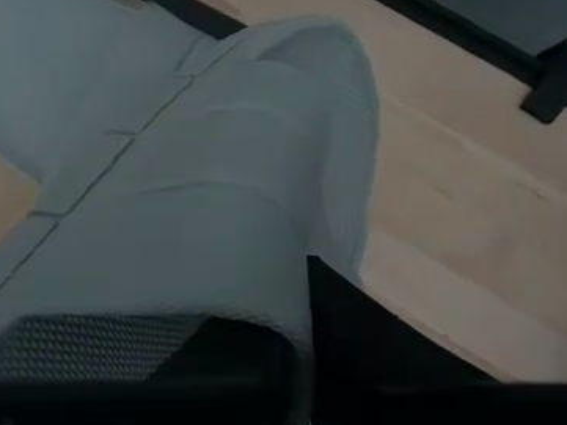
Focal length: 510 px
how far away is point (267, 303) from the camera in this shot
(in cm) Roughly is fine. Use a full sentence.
From the viewpoint of this photo, point (267, 303) is 8 cm away.
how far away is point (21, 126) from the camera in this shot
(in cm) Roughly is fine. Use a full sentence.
From the viewpoint of this photo, point (21, 126) is 22 cm away.
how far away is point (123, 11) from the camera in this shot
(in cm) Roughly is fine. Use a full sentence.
From the viewpoint of this photo, point (123, 11) is 22 cm away.
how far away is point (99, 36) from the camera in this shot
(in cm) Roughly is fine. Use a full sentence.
From the viewpoint of this photo, point (99, 36) is 22 cm away.
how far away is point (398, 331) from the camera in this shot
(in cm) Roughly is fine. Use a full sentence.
From the viewpoint of this photo, point (398, 331) is 7 cm away.
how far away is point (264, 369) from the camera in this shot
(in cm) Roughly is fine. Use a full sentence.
From the viewpoint of this photo, point (264, 369) is 6 cm away.
